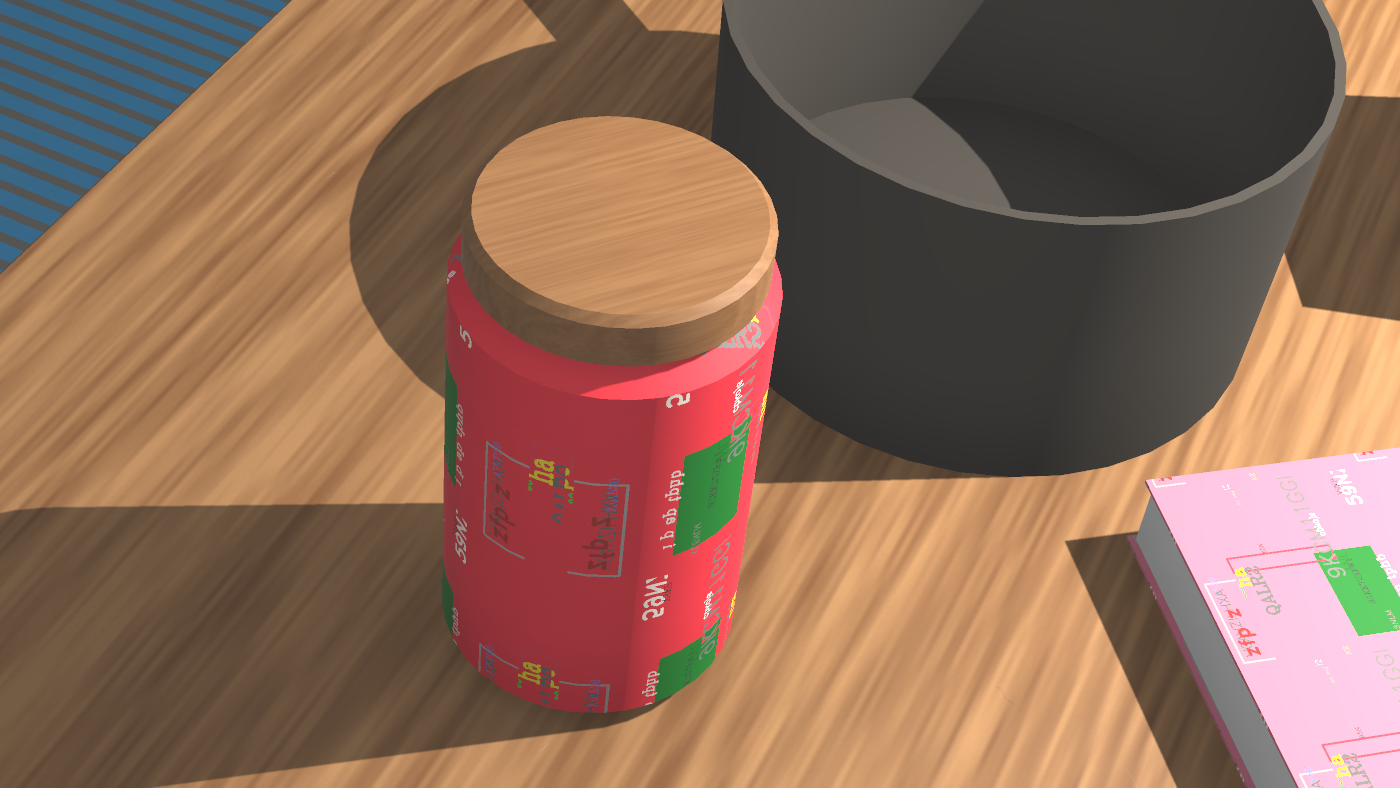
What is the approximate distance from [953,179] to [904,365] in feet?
0.402

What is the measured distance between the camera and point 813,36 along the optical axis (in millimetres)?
711

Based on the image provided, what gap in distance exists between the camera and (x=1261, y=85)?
2.226 ft

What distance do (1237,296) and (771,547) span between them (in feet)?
0.463

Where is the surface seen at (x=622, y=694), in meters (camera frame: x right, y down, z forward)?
(-0.019, 0.073, 0.561)

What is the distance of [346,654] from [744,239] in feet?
0.527

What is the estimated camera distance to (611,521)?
0.514m

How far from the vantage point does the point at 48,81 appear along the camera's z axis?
1858 millimetres

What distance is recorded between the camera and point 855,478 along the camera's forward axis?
2.083 ft

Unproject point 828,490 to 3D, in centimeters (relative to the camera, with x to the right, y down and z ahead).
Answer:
(3.5, 2.6, 63.1)

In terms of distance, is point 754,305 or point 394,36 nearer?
point 754,305

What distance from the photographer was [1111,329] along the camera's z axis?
1.972 feet

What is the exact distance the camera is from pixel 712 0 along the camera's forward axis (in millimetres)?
783

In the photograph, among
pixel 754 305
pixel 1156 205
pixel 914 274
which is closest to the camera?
pixel 754 305

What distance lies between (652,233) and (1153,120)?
0.282 m

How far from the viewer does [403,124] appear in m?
0.723

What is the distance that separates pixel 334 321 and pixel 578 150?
17.1cm

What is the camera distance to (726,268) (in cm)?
48.8

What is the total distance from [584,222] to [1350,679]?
22.6 centimetres

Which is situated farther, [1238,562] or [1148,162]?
[1148,162]

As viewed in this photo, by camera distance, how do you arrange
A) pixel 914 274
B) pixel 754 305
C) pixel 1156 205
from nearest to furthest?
pixel 754 305 → pixel 914 274 → pixel 1156 205

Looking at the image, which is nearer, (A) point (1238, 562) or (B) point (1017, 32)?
(A) point (1238, 562)

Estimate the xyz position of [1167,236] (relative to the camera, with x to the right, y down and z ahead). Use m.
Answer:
(0.117, -0.039, 0.580)
